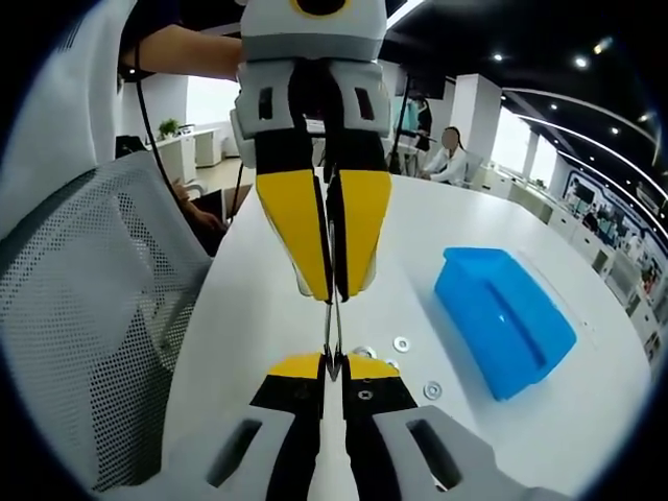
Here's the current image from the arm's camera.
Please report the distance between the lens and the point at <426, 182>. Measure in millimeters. Measured from the camera, the point at <426, 182> is 698 mm away.
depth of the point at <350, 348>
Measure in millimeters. The depth of the point at <350, 348> is 170 mm.
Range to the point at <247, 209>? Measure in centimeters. From the viewpoint of this photo, the point at <247, 209> is 36.0 cm away.
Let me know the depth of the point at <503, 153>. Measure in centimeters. The depth of the point at <503, 153> is 342.4 cm.
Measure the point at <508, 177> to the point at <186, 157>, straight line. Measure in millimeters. The estimated distance from the point at <186, 157> to the point at <508, 177> is 4572 mm.
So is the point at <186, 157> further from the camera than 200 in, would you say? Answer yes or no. No.
